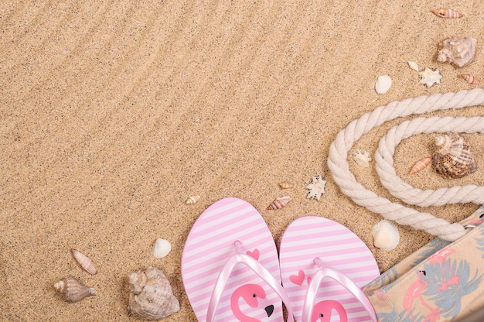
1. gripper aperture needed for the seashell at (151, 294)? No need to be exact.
Approx. 0.05 m.
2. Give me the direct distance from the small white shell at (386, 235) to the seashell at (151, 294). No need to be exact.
Approx. 0.24 m.
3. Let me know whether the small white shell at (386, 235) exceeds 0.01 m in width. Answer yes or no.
Yes.
